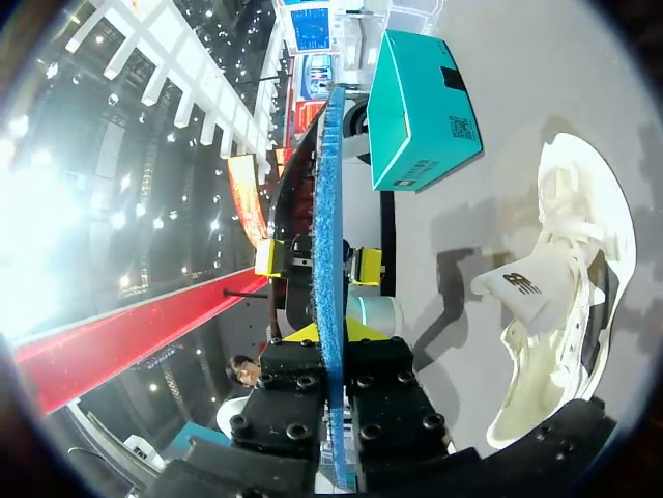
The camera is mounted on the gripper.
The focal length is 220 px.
If you measured straight from the surface at 332,168 to the surface at 321,255 with a ruler, what would you get (meters)? Format: JSON

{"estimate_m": 0.03}

distance from camera to the surface at 179,233 (meters)? Format: JSON

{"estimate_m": 4.52}

Which of these is closer to the viewer: the surface at 291,229 or the surface at 256,193? Format: JSON

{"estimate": "surface at 291,229"}

What's the as-the-crow-flies distance from the surface at 291,229 to the surface at 444,396 (meters)? Format: JSON

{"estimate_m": 2.47}

The surface at 444,396 is how far from the camera (meters)? Format: JSON

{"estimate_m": 0.38}

what is distance of the surface at 332,168 to the camera
(Unit: meters) Format: JSON

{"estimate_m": 0.07}

